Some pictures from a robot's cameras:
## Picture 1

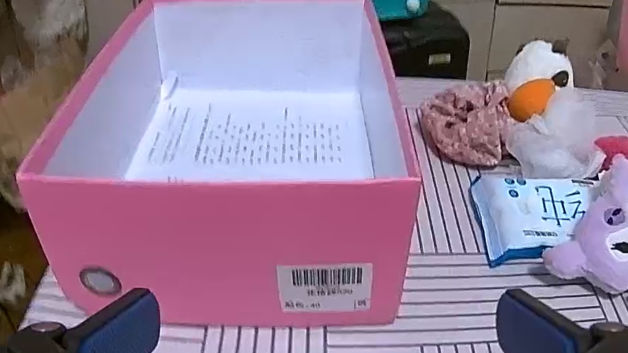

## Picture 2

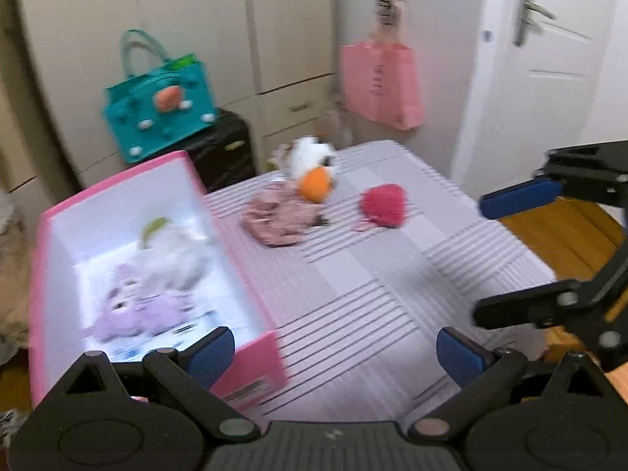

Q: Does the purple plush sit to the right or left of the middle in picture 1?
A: right
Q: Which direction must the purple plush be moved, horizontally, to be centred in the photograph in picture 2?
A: right
